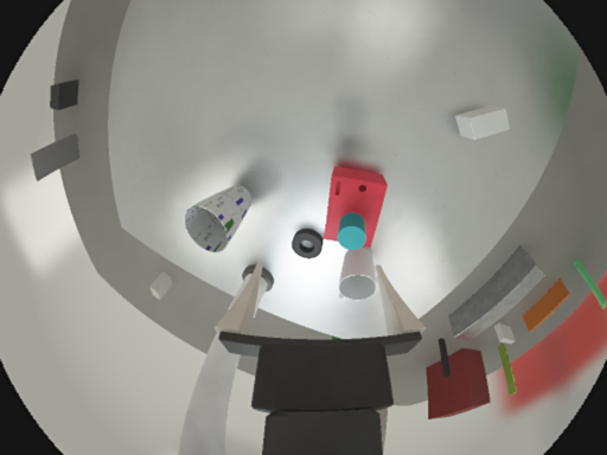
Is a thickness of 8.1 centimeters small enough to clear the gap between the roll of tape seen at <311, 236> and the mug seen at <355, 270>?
No

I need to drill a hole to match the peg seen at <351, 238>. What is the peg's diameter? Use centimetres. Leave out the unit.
4.4

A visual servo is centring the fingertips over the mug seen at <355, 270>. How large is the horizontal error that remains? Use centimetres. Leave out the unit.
18.9

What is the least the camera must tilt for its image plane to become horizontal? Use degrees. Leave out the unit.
35

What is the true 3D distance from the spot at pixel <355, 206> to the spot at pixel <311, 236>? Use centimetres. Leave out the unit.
12.4

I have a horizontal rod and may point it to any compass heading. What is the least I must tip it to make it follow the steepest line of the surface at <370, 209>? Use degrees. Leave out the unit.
0

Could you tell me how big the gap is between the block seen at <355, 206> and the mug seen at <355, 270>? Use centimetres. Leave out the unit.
3.7

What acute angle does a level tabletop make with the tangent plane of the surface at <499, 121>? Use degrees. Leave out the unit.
0

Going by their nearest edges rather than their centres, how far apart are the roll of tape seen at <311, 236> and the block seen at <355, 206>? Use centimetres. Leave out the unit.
2.7

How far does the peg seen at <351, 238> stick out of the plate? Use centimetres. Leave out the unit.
4.3

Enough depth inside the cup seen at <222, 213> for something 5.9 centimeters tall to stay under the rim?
Yes

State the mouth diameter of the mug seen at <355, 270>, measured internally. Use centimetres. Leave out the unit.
7.1

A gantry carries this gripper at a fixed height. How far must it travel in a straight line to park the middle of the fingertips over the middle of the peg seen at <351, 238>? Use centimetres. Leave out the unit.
6.9

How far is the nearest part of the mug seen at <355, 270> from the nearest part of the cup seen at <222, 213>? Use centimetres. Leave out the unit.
20.9

